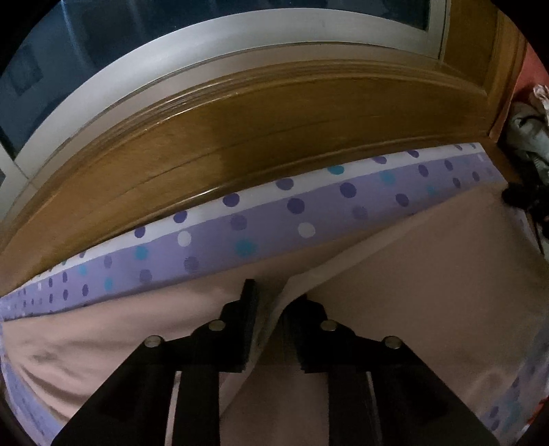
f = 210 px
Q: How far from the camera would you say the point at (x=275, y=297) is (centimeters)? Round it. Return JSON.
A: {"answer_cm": 11}
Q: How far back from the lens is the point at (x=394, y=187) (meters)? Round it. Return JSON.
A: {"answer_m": 0.13}
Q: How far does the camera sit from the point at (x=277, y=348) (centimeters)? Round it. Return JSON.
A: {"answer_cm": 10}
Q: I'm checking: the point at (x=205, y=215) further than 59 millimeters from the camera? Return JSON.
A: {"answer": true}
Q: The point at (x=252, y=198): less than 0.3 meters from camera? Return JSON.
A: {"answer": true}
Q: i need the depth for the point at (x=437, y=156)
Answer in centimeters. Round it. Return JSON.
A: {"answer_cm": 14}
